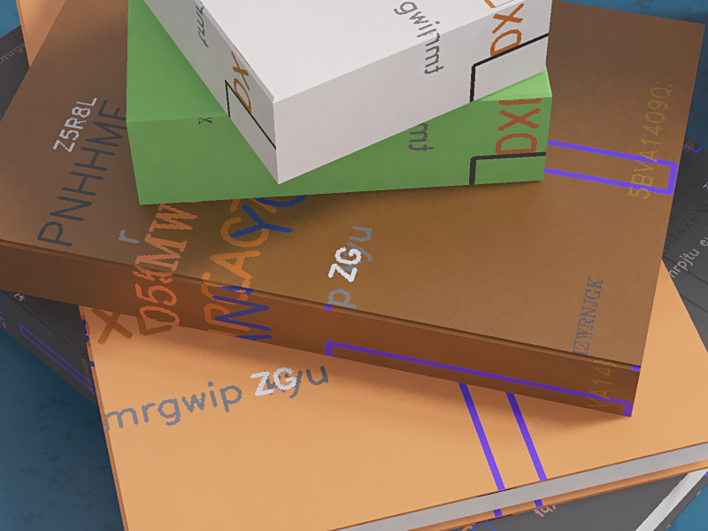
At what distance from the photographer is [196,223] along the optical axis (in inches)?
16.93

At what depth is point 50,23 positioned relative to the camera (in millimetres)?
506

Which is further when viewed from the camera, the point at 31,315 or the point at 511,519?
the point at 31,315

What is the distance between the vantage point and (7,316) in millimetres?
470

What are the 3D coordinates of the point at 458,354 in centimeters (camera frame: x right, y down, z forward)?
(2.5, 2.2, 41.4)

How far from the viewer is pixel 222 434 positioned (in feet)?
1.36

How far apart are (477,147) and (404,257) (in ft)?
0.11

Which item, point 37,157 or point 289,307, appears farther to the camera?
point 37,157

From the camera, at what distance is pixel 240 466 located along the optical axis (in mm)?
408

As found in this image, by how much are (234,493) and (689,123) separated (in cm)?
20.5

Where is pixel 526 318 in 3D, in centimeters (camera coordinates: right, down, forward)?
(4.1, 1.3, 41.0)

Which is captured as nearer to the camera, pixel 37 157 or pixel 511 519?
pixel 511 519

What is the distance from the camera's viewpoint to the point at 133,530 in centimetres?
39.7

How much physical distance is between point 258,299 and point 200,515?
0.179ft

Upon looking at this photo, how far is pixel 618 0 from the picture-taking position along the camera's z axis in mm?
562

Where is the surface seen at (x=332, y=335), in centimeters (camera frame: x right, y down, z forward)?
(-0.5, 1.7, 42.1)

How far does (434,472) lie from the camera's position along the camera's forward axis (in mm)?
406

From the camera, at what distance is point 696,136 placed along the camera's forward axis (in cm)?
52.3

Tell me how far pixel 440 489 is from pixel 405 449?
0.55 inches

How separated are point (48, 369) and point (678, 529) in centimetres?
17.5

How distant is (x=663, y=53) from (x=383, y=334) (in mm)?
119
